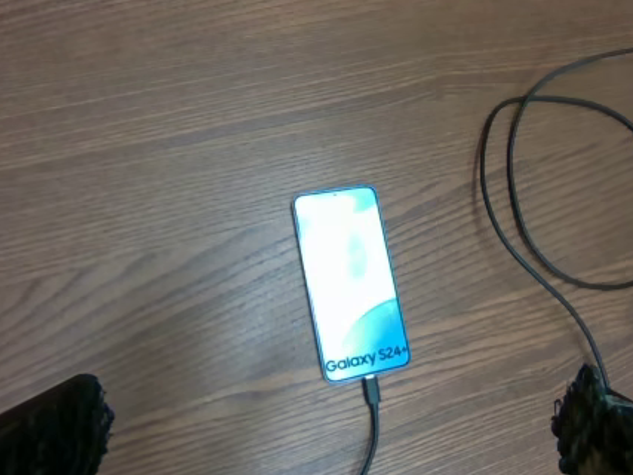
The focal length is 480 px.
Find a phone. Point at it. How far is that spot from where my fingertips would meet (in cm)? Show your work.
Where the fingertips would meet: at (337, 403), depth ~ 9.5 cm
Phone: at (338, 223), depth ~ 41.3 cm
Ahead = object depth - fingertip depth = 41.3 - 9.5 = 31.8 cm
Right of the fingertips ~ -0.2 cm
Down from the fingertips ~ -4.1 cm
Distance = sqrt(ahead**2 + right**2 + down**2) = sqrt(31.8**2 + (-0.2)**2 + (-4.1)**2) = 32.1 cm
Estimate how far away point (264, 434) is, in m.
0.375
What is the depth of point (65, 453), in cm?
8.2
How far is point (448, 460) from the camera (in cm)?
40.4
